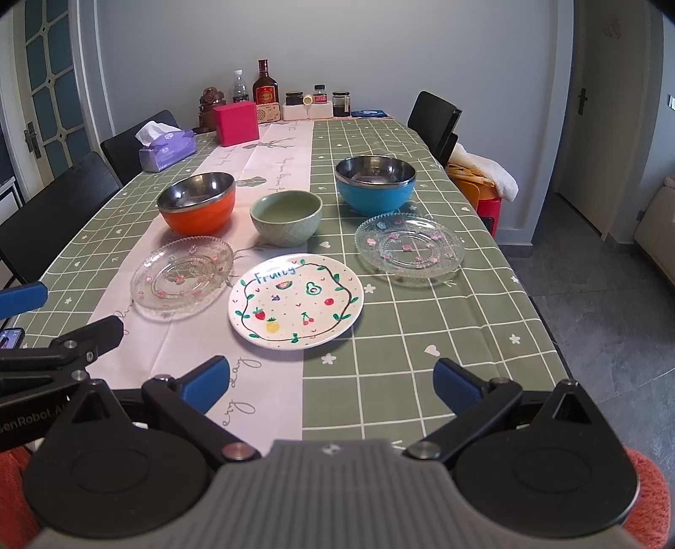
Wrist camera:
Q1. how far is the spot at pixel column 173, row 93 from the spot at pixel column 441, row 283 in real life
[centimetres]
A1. 129.9

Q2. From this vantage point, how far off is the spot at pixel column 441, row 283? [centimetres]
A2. 36.6

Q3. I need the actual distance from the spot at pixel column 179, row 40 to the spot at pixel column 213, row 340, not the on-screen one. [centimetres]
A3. 127.3

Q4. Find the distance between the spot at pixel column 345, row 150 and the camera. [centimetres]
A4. 75.2

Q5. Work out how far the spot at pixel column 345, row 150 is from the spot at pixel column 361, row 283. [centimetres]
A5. 50.7

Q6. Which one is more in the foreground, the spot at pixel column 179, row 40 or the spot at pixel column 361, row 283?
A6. spot at pixel column 361, row 283

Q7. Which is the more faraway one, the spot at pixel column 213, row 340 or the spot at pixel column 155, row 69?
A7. spot at pixel column 155, row 69

